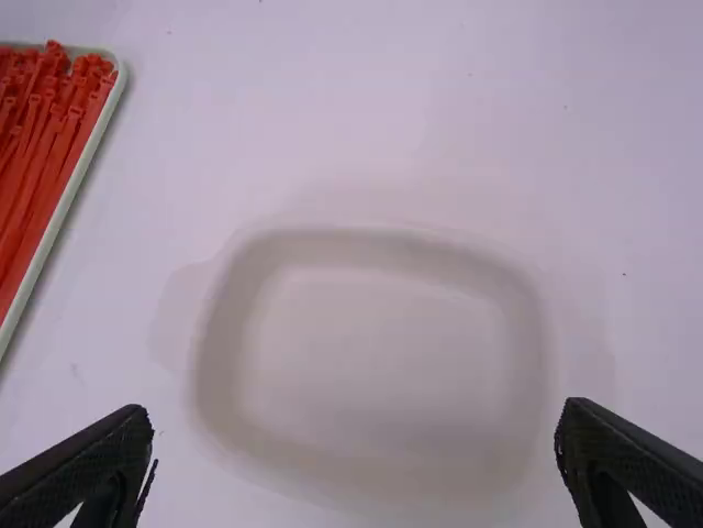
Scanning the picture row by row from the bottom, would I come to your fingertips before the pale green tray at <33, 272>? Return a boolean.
true
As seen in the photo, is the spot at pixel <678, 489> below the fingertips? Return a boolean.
true
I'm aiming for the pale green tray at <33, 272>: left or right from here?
left
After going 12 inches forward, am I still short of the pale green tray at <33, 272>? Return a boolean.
false
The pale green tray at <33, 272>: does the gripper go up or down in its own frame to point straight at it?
down
